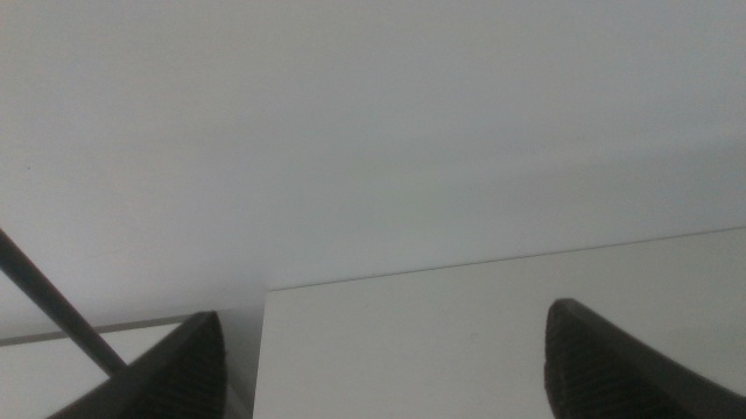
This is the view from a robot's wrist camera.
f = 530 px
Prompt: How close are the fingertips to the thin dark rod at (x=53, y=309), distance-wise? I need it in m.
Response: 0.446 metres

